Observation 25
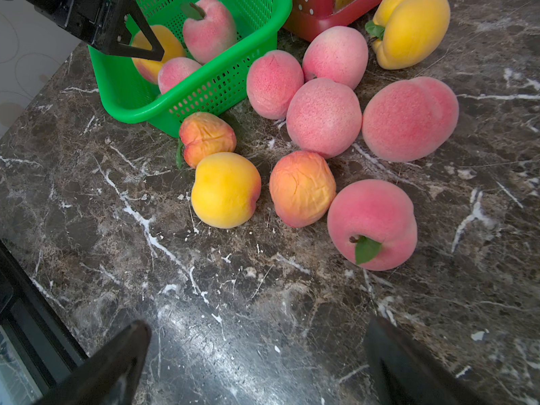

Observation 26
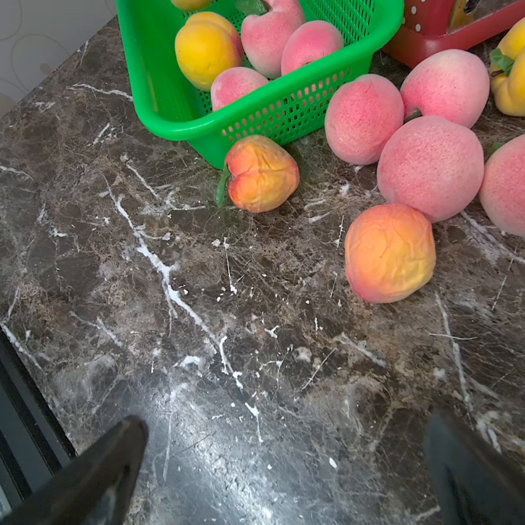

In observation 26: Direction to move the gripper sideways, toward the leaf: right.
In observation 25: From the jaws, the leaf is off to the right as seen in the photo.
